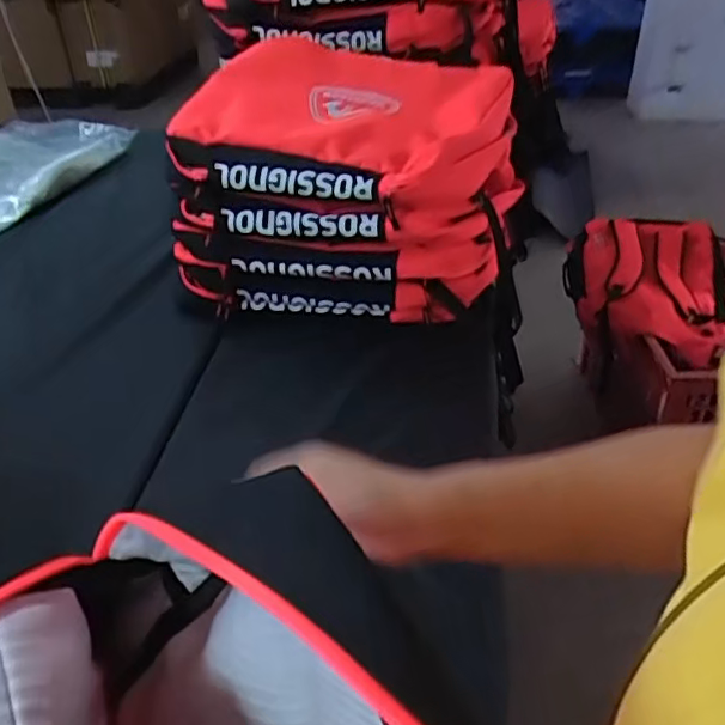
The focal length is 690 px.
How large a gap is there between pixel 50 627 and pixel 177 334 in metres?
0.92

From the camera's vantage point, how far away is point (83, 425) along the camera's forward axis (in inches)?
46.98

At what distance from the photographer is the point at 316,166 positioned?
94.9cm

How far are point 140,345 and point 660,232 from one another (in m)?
1.53

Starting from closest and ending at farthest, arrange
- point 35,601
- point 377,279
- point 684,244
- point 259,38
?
point 35,601, point 377,279, point 259,38, point 684,244

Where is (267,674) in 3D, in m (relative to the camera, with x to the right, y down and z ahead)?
(-0.039, 0.127, 0.283)

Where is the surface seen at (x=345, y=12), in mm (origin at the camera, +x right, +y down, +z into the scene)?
(-32, -636, 1262)

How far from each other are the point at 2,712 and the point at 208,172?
2.779 ft

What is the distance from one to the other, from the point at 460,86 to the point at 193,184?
486 millimetres

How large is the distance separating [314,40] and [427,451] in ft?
2.56

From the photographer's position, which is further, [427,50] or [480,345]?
[427,50]

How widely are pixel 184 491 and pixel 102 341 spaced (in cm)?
42.8

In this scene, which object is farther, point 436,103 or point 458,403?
point 436,103

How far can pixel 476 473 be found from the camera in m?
0.44

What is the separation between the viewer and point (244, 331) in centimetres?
104.8

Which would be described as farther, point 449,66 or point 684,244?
point 684,244

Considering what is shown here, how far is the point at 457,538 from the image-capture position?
0.43 m

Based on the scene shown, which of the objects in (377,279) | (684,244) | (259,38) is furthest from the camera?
(684,244)

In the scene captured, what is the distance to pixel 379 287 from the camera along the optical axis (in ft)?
3.32

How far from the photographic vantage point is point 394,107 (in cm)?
111.9

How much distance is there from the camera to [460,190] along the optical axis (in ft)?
3.11

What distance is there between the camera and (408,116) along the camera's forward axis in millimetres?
1115

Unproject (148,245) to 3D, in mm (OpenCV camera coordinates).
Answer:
(-440, -240, 1431)
